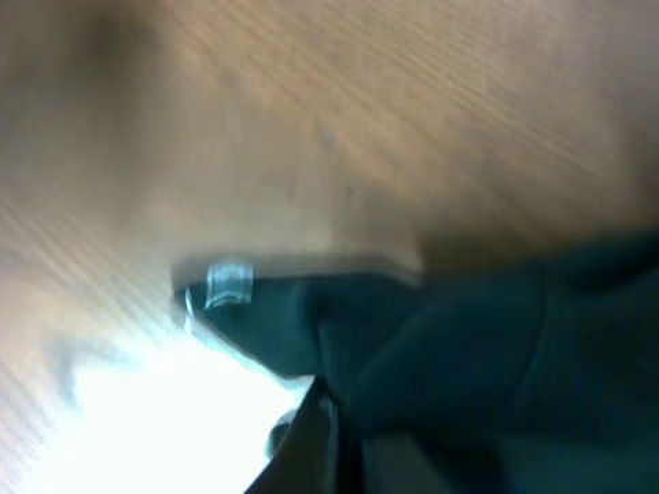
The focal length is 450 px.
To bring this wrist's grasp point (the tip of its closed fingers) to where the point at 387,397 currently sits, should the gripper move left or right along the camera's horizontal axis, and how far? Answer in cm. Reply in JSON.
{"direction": "right", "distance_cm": 3.3}

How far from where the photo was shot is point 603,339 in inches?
10.33

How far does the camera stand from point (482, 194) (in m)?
0.286

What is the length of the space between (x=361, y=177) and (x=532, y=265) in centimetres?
12.3

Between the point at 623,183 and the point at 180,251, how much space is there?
0.295 metres

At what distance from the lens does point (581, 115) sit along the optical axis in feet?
0.931

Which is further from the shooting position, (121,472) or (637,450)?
(121,472)

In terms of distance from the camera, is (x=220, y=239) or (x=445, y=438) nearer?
(x=445, y=438)

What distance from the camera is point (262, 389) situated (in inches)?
11.36

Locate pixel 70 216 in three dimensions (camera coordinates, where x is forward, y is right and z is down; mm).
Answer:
(325, -185, -22)

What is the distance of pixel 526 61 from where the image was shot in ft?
0.964

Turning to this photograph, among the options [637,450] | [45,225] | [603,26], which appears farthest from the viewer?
[45,225]

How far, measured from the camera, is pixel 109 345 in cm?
30.7

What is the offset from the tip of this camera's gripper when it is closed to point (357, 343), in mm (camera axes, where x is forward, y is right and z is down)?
(188, 15, 27)

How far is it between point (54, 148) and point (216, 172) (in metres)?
0.128

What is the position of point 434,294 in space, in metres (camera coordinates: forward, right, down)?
(0.282, 0.067, 0.030)

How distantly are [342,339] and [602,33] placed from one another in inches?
10.53

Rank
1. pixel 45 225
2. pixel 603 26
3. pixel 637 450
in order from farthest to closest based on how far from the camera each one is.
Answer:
pixel 45 225, pixel 603 26, pixel 637 450

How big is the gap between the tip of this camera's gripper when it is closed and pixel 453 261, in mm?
205

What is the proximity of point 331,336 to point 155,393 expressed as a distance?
0.403 ft

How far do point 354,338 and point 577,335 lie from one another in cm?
13.6

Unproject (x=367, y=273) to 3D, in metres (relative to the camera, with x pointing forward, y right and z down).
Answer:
(0.289, 0.025, 0.017)

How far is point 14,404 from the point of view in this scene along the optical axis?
311 mm

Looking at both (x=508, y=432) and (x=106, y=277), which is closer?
(x=508, y=432)

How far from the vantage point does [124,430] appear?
11.70 inches

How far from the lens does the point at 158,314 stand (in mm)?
305

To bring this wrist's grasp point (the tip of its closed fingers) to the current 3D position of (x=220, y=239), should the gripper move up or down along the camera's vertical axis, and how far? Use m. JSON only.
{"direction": "up", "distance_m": 0.040}
